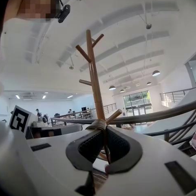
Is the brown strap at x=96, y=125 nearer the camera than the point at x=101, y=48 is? Yes
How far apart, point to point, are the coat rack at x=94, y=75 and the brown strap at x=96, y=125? 0.20 m
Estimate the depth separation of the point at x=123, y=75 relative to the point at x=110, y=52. 1.95 m
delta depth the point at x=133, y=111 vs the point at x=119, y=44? 3.79 m
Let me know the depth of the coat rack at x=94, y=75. 0.25 m
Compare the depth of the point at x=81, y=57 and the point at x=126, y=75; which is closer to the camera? The point at x=81, y=57
